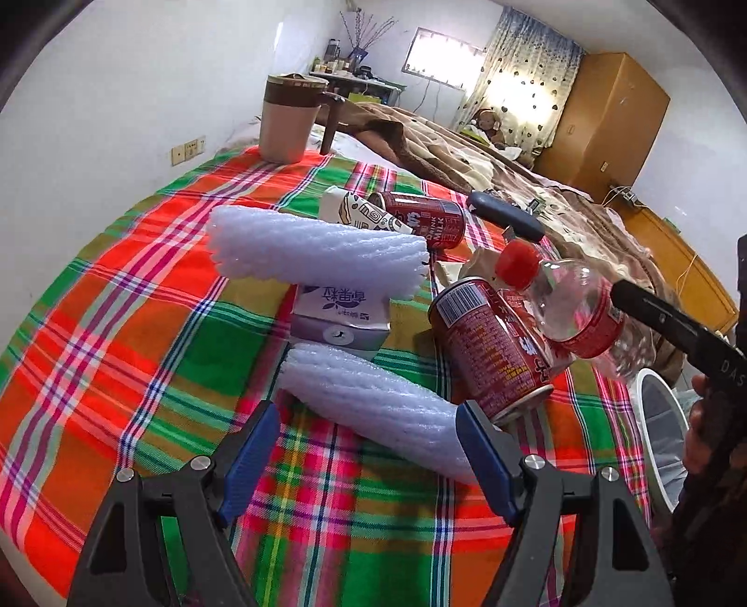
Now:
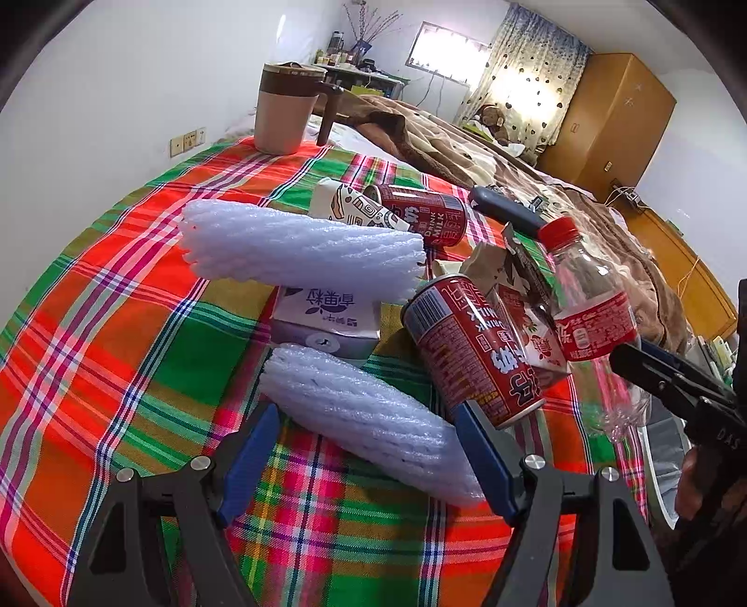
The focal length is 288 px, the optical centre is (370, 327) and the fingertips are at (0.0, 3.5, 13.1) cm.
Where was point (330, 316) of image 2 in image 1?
[345, 311]
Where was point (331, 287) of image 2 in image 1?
[344, 285]
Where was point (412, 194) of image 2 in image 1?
[413, 200]
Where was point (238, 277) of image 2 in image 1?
[259, 276]
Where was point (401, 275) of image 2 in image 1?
[407, 273]
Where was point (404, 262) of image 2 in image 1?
[410, 261]
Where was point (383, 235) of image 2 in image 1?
[390, 238]
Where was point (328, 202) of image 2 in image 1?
[336, 209]
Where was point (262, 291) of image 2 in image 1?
[279, 289]
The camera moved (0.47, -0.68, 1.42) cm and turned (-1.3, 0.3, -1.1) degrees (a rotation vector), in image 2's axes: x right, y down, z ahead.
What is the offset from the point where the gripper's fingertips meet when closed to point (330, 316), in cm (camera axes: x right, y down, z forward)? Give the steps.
Match in image 1: (345, 311)
Lens distortion: small
Corrected for the turn = (345, 311) rotated by (1.3, -0.3, 1.1) degrees = (344, 304)
Shift in x = 344 - 330 = 14 px
Pixels from centre = 344 - 370 = -26 px
Depth = (focal length · move right - pixels from centre · move ahead) / shift = (288 · 0.47 - (-26) · 1.42) / 14 = (135.36 - (-36.92)) / 14 = 172.28 / 14 = 12.3 cm
Right of the camera = (x - centre x) · depth / focal length = (330 - 370) · 12.3 / 288 = -1.7 cm
Down from the camera = (y - centre y) · depth / focal length = (316 - 327) · 12.3 / 288 = -0.5 cm
From the fingertips = (right, down, depth) - fingertips = (-1.7, -0.5, 12.3) - (0.0, 3.5, 13.1) = (-1.7, -4.0, -0.8) cm
Would the fingertips close on that exact spot? no
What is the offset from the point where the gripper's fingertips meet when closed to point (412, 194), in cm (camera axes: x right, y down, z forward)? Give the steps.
Match in image 1: (413, 200)
Lens distortion: small
Corrected for the turn = (413, 200) rotated by (1.3, -0.3, 1.1) degrees = (414, 193)
Shift in x = 414 - 412 = 2 px, too small to triangulate
Estimated depth ≈ 21.5 cm
Right of the camera ≈ 3.4 cm
Down from the camera ≈ -10.9 cm
From the fingertips = (right, down, depth) - fingertips = (3.4, -10.9, 21.5) - (0.0, 3.5, 13.1) = (3.4, -14.4, 8.4) cm
Would the fingertips close on that exact spot? no
